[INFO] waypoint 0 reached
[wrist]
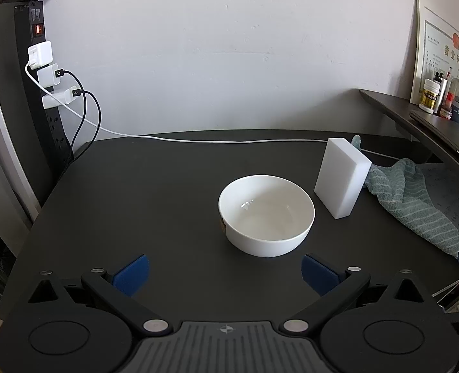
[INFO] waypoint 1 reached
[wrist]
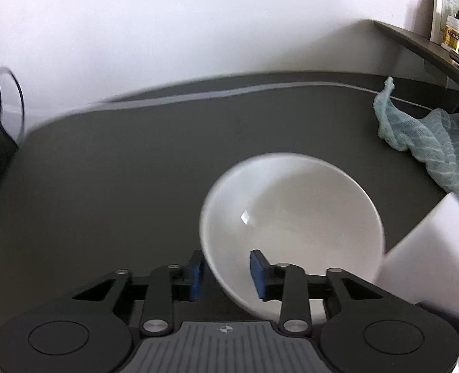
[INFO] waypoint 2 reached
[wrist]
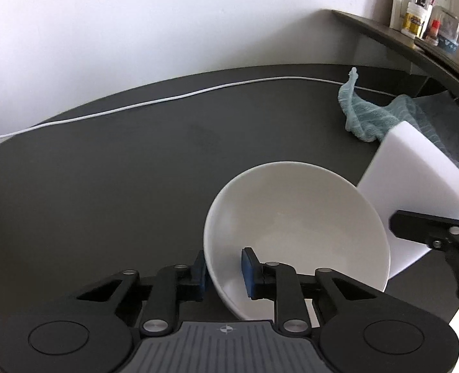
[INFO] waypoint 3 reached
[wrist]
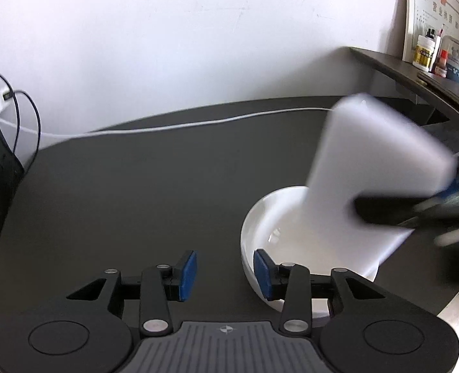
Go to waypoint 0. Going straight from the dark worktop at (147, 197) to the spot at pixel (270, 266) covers 8.1in.
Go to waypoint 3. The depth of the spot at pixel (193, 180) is 12.9in.
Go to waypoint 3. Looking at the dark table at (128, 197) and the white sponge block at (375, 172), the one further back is the dark table.
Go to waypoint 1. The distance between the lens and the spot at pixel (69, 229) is 8.6in.
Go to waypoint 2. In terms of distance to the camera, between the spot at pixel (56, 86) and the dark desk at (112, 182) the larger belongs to the spot at pixel (56, 86).
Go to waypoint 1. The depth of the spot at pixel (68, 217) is 9.0in.
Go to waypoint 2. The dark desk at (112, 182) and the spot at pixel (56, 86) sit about 9.8in from each other.
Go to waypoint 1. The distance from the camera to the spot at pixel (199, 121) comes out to 12.8in.
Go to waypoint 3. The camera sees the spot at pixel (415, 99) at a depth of 15.5in.
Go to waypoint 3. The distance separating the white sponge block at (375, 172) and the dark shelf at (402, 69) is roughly 18.8in.
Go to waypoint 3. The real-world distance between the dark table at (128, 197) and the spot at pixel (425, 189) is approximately 12.6in.
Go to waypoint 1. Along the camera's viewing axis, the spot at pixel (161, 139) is 12.0in out.
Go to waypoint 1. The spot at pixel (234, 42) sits 15.2in from the camera.
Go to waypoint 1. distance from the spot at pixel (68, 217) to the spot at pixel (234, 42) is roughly 15.4in
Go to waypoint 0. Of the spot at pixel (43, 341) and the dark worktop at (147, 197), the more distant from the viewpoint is the dark worktop at (147, 197).
